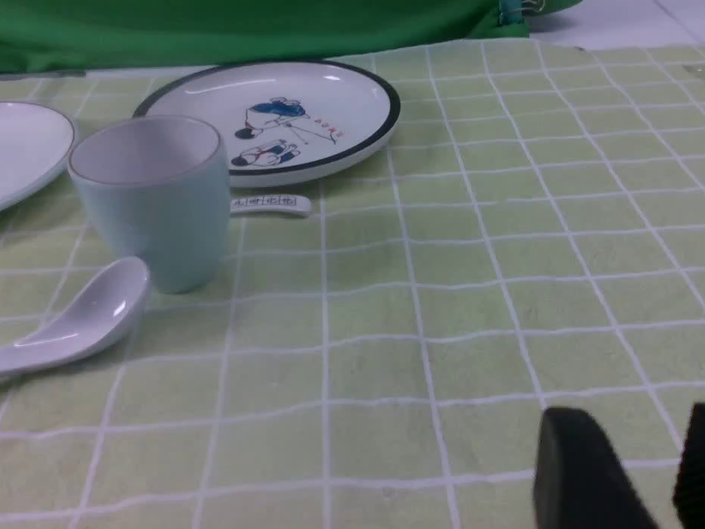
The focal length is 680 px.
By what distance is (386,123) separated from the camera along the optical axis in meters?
0.455

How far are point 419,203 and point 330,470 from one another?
0.194 metres

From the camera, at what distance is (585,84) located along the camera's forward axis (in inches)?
20.88

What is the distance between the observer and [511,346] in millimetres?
312

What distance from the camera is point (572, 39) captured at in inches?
24.08

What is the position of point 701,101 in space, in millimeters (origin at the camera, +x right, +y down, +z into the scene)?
(257, -120, 495)

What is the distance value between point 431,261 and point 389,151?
127mm

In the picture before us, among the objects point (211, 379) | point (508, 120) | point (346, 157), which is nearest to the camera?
point (211, 379)

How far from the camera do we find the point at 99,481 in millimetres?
273

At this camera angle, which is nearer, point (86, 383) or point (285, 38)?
point (86, 383)

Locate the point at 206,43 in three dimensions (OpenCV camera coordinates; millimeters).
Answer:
(-127, -192, 608)

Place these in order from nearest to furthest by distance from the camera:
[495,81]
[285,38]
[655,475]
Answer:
[655,475]
[495,81]
[285,38]

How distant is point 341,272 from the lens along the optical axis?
1.203ft

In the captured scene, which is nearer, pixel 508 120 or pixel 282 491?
pixel 282 491

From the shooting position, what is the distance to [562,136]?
469mm

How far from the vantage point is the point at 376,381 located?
11.87 inches

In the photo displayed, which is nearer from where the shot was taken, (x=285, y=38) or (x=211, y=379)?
(x=211, y=379)

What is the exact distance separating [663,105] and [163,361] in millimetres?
392

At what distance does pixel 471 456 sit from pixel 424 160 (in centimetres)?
23.9

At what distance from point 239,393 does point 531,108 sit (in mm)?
322

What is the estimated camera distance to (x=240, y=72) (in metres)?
0.549

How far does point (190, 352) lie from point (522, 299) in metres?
0.163

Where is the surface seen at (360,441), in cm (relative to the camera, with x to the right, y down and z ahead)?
(0.3, 7.2, 27.6)
